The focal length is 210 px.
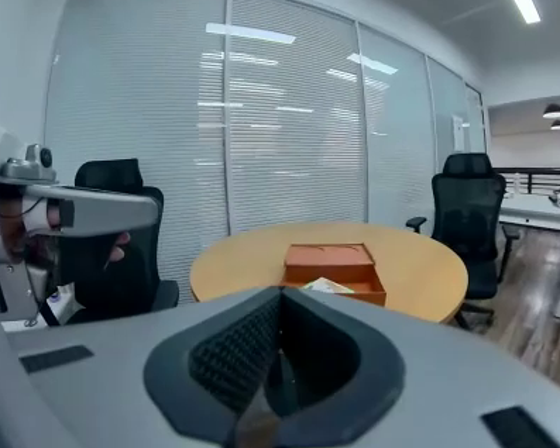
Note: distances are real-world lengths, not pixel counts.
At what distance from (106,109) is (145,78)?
0.937 ft

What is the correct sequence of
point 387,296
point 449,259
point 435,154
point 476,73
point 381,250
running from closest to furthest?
point 387,296
point 449,259
point 381,250
point 435,154
point 476,73

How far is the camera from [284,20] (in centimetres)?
109.6

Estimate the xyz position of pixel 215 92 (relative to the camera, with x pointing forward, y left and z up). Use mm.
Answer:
(1088, 399, 772)

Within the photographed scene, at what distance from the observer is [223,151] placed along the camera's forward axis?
119.4 cm

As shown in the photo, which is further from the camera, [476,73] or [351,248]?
[476,73]

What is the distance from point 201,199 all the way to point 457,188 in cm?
171.3

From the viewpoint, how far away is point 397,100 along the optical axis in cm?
160.6

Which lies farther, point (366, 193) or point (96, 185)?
point (366, 193)

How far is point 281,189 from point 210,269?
0.799 m

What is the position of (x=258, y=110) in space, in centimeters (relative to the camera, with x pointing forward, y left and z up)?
(120.1, 13.8, 70.3)

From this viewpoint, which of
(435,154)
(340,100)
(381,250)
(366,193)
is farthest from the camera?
(435,154)

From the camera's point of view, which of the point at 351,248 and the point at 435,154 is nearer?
the point at 351,248

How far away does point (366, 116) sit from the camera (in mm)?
1500

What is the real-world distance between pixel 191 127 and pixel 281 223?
0.821 metres

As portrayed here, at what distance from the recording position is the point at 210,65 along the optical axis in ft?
3.394

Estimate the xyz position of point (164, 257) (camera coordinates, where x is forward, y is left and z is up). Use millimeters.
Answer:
(1204, 684, -213)

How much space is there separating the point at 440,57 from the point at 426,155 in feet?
4.887

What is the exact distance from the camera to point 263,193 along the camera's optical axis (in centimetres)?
133.4

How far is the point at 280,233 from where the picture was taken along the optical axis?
1.147 m

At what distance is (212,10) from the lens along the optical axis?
36.43 inches

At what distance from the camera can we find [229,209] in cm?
127.6

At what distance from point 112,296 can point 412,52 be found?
10.528 ft
